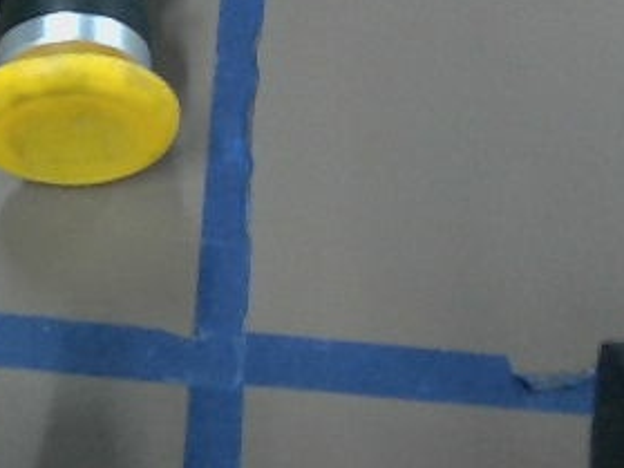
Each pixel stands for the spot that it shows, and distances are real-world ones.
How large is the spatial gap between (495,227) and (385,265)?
0.080ft

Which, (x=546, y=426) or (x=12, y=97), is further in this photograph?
(x=546, y=426)

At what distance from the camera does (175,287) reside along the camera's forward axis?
0.196m

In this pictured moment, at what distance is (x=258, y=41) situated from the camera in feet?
0.725

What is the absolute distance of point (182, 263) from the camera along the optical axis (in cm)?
19.8

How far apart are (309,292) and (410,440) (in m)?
0.032

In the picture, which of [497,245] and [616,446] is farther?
[497,245]

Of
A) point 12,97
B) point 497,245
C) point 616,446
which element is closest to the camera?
point 616,446

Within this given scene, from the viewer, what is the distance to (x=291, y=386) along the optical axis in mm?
193

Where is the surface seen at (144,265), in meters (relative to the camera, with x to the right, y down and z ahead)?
(-0.032, 0.006, 0.197)

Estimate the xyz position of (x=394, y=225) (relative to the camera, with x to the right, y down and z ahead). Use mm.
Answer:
(16, -2, 209)

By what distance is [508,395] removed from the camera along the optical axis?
20.0cm

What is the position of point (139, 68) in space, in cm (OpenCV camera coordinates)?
(-2.9, -2.8, 17.4)

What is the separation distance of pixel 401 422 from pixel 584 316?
0.141 feet

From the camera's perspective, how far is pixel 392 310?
202 mm

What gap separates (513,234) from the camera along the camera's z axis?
0.701ft

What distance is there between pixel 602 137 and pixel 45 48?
4.69 inches

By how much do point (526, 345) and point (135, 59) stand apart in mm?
91

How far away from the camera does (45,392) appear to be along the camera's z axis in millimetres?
184

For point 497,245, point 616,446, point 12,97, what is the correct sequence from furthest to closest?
point 497,245, point 12,97, point 616,446

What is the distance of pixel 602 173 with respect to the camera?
22.3 centimetres

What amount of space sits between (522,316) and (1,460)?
99 millimetres

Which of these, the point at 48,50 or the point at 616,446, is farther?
the point at 48,50
